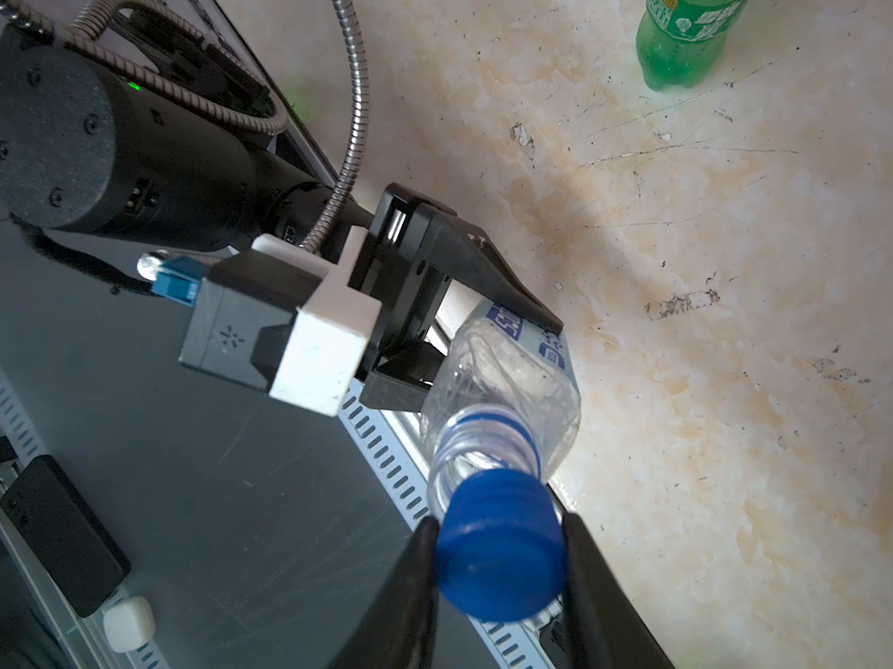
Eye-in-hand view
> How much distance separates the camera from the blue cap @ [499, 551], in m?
0.076
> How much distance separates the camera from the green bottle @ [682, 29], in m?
0.235
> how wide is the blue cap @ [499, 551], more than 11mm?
yep
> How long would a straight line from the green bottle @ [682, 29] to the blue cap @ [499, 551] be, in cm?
29.2
